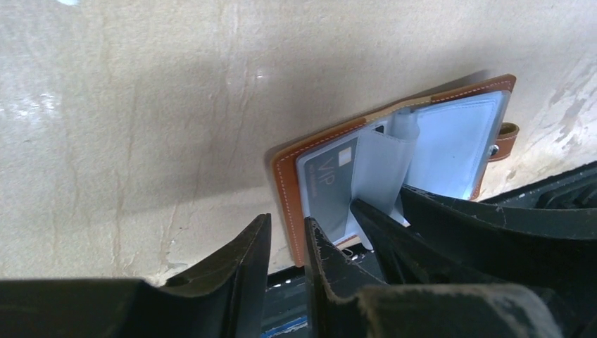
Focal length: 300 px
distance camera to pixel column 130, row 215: 14.1 centimeters.
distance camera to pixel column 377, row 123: 16.9 centimeters.
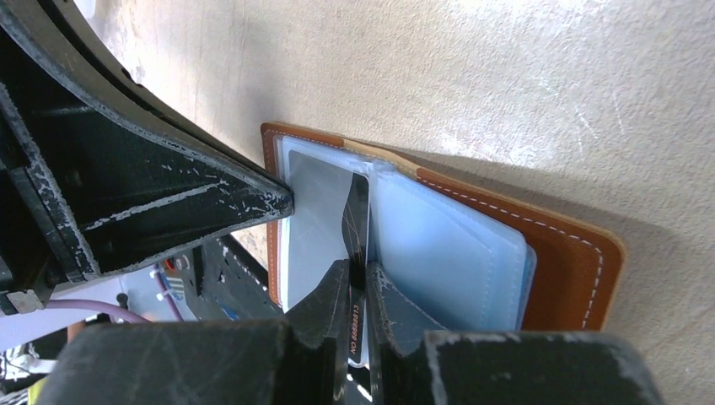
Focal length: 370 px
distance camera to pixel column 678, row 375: 8.6 centimeters.
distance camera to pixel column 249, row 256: 24.8 centimeters.
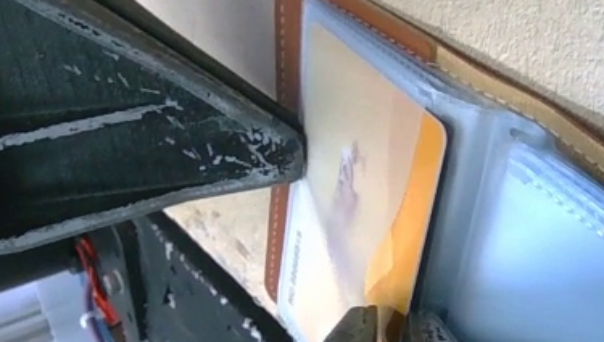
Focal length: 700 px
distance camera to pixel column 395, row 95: 13.3 centimeters.
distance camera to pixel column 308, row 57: 16.5 centimeters.
